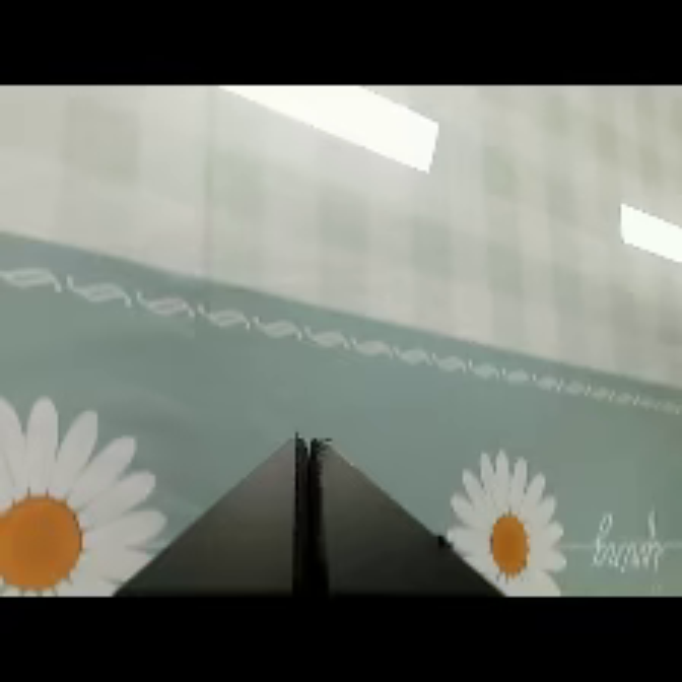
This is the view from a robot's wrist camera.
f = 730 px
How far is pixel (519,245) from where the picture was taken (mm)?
578 millimetres.
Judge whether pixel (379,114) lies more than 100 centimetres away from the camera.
No.
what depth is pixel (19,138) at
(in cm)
35.0 centimetres.
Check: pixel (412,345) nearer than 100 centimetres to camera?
Yes.
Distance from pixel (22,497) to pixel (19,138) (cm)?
16.9 centimetres.
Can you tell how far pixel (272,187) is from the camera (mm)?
438 millimetres.
